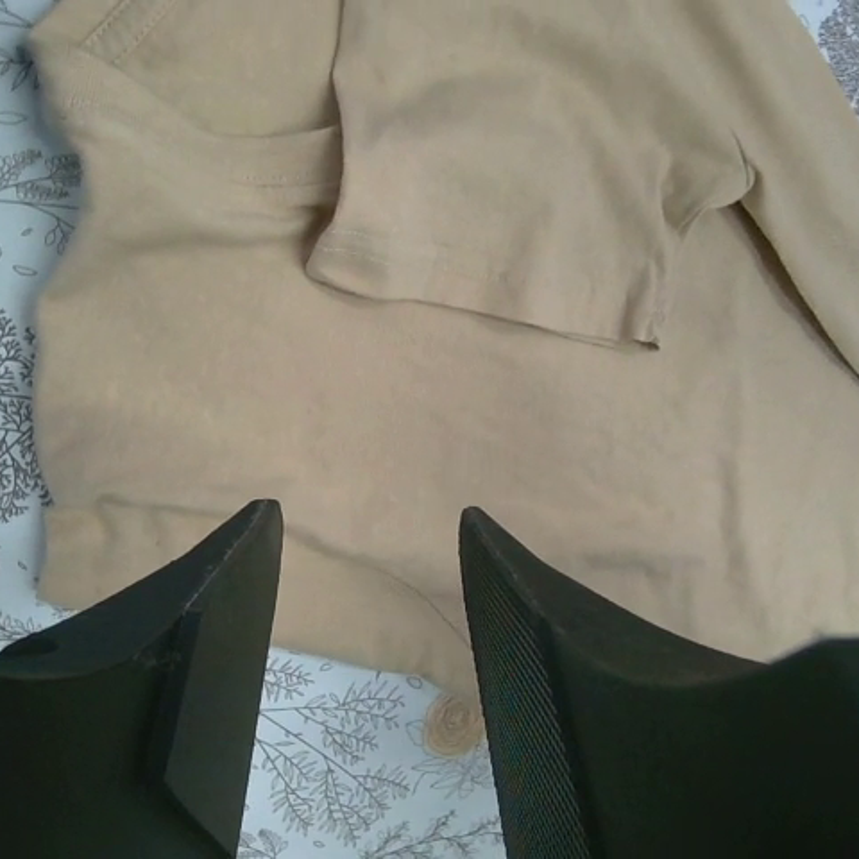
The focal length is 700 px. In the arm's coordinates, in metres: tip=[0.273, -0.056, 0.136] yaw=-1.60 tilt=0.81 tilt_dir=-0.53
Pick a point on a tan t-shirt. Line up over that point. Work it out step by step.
Tan t-shirt: at (382, 323)
Spot straight below the gripper: (220, 430)
Gap right in the image ≈ 0.063 m
Gap up in the image ≈ 0.038 m
Image right, in the arm's axes = (cos(yaw), sin(yaw)) = (cos(-1.60), sin(-1.60)) = (-0.029, -1.000)
Image up, in the arm's axes = (-sin(yaw), cos(yaw)) = (1.000, -0.029)
Move = gap right * image right + gap up * image up = 0.063 * (-0.029, -1.000) + 0.038 * (1.000, -0.029) = (0.036, -0.064) m
Goal = tip + move = (0.273, -0.056) + (0.036, -0.064) = (0.309, -0.120) m
Length of the move = sqrt(0.036^2 + (-0.064)^2) = 0.073 m
Lined up already (within 0.02 m)? 0.073 >= 0.02, so no
